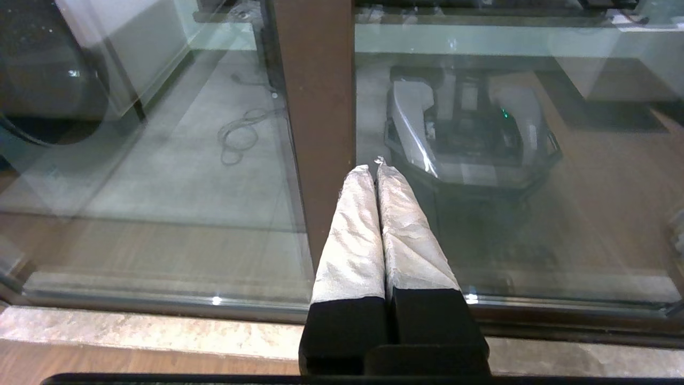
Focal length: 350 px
Question: What's the difference between how far point (629, 200) is and how far point (126, 86) is from the camera in cm?
Answer: 16.3 cm

Question: I need the actual distance from the brown mullion @ (318, 106) to the pale stone sill @ (133, 331), not the on-screen one. Measure in cm.
Answer: 97.8 cm

Question: Estimate how far from the lens point (615, 175) is. Measure in cm.
Answer: 61.3 cm

Question: Where along the depth axis is the pale stone sill @ (133, 331), counting from the camera in cm?
Answer: 102.1 cm

Question: Camera-to-brown mullion @ (318, 106) range in cm?
Answer: 43.8 cm

